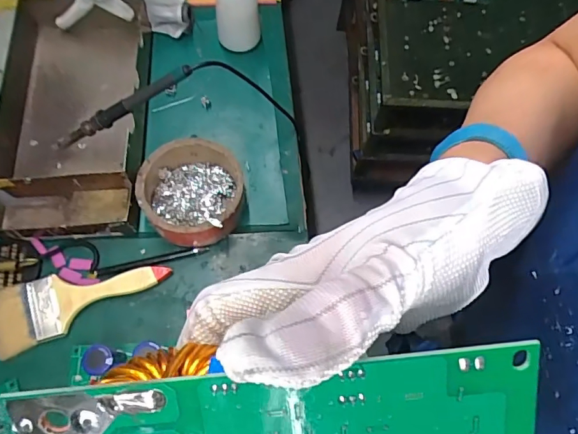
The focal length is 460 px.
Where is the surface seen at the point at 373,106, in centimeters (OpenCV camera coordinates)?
(22.4, -29.3, 120.7)

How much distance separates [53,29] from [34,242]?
0.318 m

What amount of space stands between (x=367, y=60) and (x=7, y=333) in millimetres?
1087

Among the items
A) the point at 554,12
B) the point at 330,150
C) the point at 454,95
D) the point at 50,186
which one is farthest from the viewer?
the point at 330,150

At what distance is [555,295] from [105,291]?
466 mm

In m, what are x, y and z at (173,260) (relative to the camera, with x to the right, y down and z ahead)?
(-0.141, 0.053, 0.554)

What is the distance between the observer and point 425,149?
125.7 cm

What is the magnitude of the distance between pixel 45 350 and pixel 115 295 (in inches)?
3.60

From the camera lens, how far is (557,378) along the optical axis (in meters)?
0.189

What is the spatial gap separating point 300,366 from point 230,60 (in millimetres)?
639

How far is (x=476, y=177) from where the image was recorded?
0.163m

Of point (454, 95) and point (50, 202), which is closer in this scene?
point (50, 202)

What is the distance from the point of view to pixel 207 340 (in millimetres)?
185

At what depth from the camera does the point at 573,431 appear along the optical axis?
180 mm

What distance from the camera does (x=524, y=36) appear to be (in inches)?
45.63

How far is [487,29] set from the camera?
44.85 inches

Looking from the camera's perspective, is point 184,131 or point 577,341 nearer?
point 577,341

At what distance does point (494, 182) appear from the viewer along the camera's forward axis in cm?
15.9

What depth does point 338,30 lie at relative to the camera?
1.583 m

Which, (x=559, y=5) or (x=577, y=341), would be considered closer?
(x=577, y=341)

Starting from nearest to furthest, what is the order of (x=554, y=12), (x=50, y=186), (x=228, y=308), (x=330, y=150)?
(x=228, y=308), (x=50, y=186), (x=554, y=12), (x=330, y=150)

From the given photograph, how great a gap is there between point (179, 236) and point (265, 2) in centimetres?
41.1

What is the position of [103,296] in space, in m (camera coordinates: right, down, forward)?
(-0.212, 0.091, 0.522)
